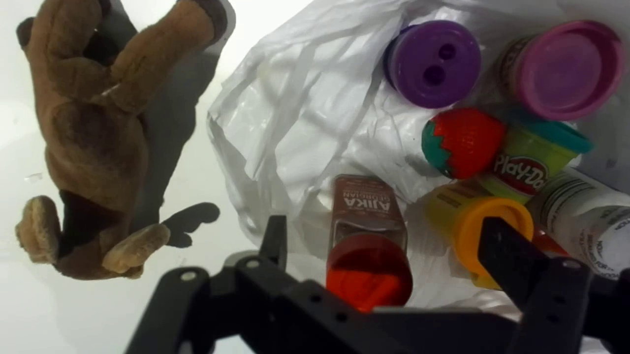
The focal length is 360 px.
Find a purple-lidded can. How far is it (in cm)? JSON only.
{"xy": [460, 76], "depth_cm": 19.0}
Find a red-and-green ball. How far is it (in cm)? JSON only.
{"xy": [474, 140], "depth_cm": 21.9}
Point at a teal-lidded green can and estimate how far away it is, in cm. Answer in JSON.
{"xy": [542, 153], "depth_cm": 21.5}
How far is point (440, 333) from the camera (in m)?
0.088
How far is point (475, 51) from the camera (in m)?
0.185
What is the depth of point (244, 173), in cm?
21.8
